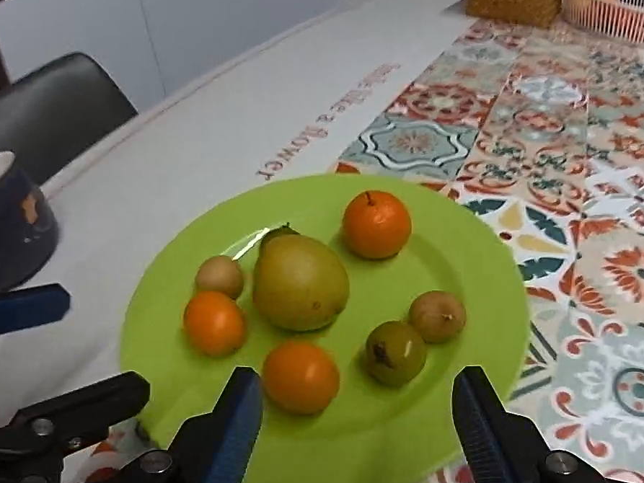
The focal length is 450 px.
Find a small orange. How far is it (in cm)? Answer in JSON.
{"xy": [377, 220], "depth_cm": 25.0}
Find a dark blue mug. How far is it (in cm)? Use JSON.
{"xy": [4, 227], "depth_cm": 25.5}
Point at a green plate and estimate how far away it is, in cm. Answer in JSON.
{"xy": [377, 439], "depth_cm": 18.0}
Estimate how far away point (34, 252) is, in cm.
28.4
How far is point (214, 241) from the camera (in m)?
0.28
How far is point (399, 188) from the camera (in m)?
0.30
